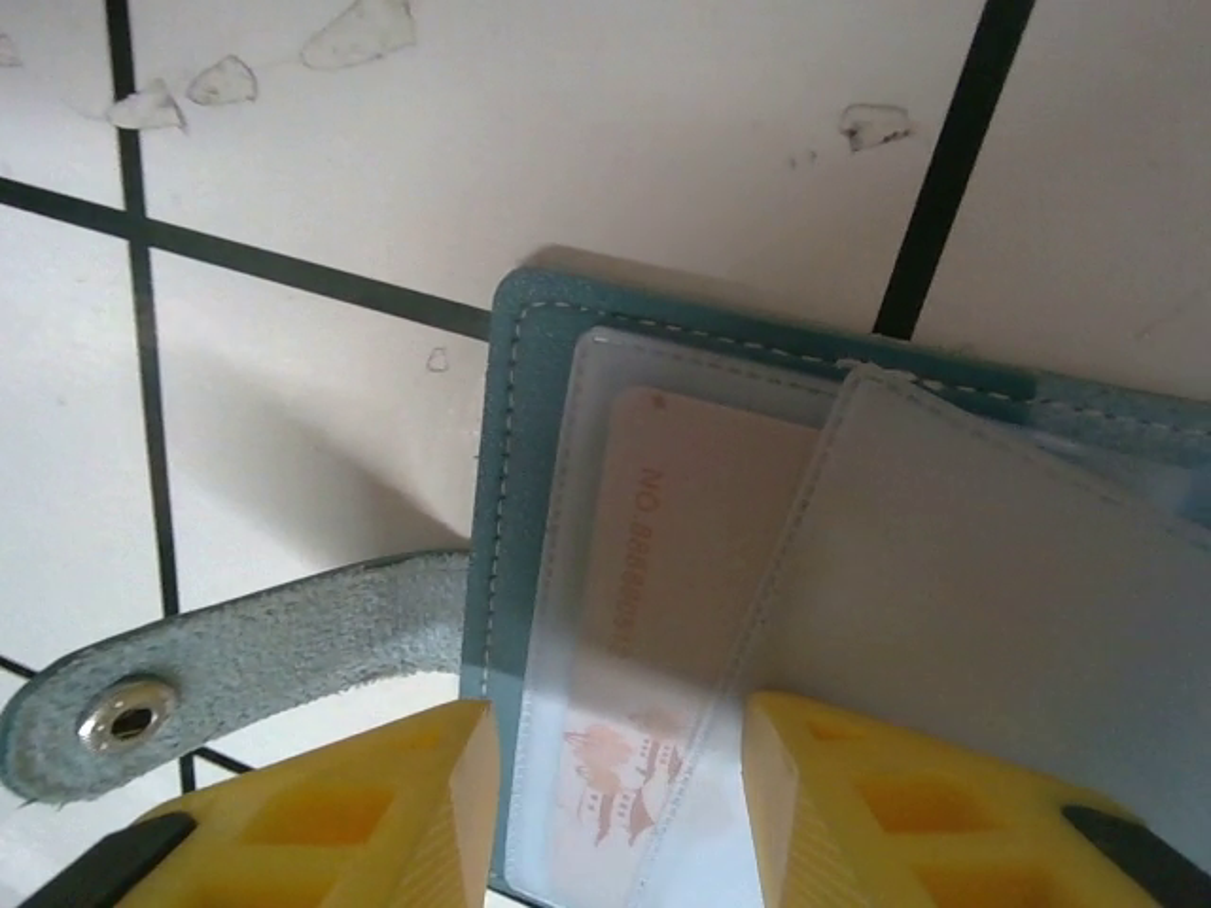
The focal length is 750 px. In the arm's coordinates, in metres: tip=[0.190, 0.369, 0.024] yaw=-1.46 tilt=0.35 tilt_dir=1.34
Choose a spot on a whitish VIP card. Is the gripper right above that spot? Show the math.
Whitish VIP card: pixel (701, 477)
Spot straight below the gripper: (642, 694)
Error right in the image ≈ 0.008 m
Error up in the image ≈ 0.033 m
Image right, in the arm's axes = (cos(yaw), sin(yaw)) = (cos(-1.46), sin(-1.46)) = (0.111, -0.994)
Image up, in the arm's axes = (-sin(yaw), cos(yaw)) = (0.994, 0.111)
Move = error right · image right + error up · image up = 0.008 · (0.111, -0.994) + 0.033 · (0.994, 0.111) = (0.034, -0.004) m
Goal = tip + move = (0.190, 0.369) + (0.034, -0.004) = (0.224, 0.365) m
Length of the move = √(0.034² + (-0.004)²) = 0.034 m
Lined up (within 0.02 m)? 0.034 ≥ 0.02, so no
